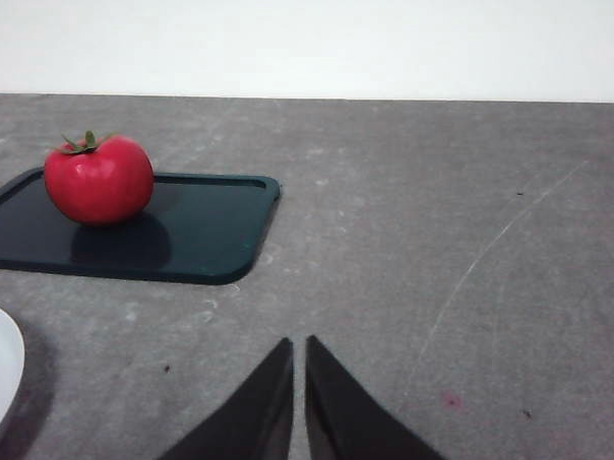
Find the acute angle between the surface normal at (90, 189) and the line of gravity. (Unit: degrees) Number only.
71

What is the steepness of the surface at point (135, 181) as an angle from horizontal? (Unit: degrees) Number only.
81

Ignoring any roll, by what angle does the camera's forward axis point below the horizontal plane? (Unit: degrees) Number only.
33

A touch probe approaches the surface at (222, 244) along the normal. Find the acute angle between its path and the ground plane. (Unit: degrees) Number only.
89

